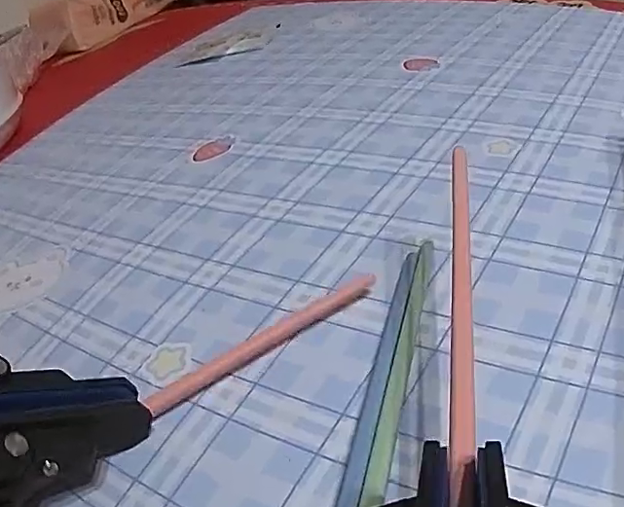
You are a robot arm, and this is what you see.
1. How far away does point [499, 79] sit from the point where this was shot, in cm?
Looks like 37.0 cm.
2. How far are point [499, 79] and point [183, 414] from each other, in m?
That's roughly 0.292 m.
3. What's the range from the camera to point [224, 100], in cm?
Close to 43.9 cm.
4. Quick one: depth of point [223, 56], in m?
Close to 0.545 m.
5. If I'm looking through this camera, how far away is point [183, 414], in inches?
7.9 in.
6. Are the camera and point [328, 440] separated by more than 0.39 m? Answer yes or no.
no
